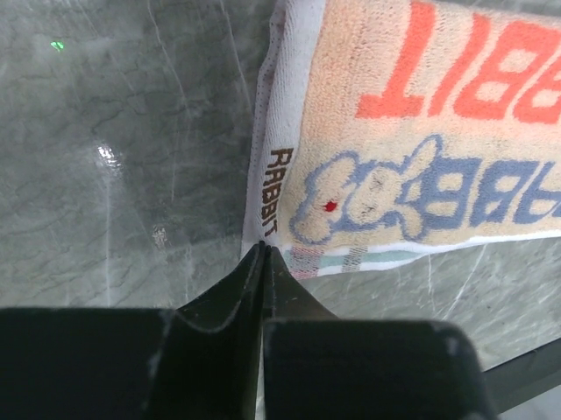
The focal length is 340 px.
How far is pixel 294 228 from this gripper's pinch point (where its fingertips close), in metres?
0.019

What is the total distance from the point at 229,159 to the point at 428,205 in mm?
105

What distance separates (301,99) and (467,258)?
0.178 metres

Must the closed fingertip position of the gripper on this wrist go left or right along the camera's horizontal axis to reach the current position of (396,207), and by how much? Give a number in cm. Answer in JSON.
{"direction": "right", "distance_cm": 6.5}

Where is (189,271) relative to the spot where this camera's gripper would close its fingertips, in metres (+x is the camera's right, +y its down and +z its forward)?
(-0.037, 0.011, 0.016)

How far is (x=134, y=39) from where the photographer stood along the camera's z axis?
109mm

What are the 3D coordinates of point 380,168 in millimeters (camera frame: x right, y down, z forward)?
(46, -20, 155)

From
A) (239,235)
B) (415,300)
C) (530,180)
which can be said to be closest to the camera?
(239,235)

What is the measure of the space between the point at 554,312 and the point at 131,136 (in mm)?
400

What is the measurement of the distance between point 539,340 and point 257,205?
1.238 ft

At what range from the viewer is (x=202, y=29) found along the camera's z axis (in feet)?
0.374

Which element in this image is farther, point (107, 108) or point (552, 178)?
point (552, 178)

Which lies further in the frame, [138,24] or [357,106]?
[357,106]

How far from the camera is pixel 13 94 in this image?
0.107 metres

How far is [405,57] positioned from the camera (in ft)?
0.409

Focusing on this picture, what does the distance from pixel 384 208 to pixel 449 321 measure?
0.525ft

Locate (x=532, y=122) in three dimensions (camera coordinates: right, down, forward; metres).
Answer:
(0.128, -0.045, 0.171)

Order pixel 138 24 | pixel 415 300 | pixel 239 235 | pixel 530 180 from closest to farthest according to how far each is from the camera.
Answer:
pixel 138 24, pixel 239 235, pixel 530 180, pixel 415 300

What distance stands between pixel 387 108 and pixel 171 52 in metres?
0.084

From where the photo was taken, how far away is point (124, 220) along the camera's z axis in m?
0.141

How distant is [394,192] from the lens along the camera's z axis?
0.166m

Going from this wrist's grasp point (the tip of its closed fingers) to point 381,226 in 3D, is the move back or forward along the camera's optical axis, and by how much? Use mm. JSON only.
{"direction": "forward", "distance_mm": 25}

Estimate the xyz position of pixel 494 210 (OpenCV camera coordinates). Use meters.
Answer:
(0.124, -0.001, 0.195)

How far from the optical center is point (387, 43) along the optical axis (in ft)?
0.390

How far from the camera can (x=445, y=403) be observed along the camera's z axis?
1.14 inches

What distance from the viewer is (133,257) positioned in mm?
151

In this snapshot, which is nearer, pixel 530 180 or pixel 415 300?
pixel 530 180
